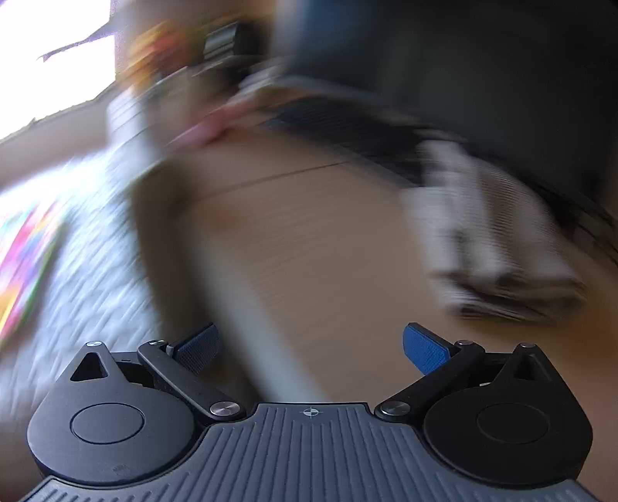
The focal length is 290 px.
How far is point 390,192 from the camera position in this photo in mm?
401

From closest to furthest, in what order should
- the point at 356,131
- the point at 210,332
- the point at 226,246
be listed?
the point at 210,332 < the point at 226,246 < the point at 356,131

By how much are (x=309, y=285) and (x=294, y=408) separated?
0.644 ft

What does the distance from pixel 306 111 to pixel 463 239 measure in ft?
1.620

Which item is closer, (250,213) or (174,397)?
(174,397)

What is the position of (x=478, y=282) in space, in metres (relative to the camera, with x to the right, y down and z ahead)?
(0.142, 0.020, 0.205)

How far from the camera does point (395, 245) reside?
30.8cm

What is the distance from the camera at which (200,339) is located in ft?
0.368

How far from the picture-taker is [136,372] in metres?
0.081

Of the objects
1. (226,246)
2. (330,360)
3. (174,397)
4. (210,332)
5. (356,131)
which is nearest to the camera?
(174,397)

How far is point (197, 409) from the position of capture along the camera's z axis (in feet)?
0.202

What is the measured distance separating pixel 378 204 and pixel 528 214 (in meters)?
0.196

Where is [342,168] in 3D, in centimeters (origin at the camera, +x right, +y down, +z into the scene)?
(6.0, -14.5, 45.0)

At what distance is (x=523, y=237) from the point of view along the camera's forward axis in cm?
21.6

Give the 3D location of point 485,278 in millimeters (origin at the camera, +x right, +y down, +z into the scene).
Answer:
(143, 17, 196)

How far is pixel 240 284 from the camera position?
10.30 inches

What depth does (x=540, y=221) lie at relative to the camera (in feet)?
0.751

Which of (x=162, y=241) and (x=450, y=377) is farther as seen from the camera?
(x=162, y=241)

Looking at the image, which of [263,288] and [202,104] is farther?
[202,104]

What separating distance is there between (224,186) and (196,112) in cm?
28.4

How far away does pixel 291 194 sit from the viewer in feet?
1.242

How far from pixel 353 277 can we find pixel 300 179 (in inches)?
8.03

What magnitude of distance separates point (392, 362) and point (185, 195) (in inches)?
12.17
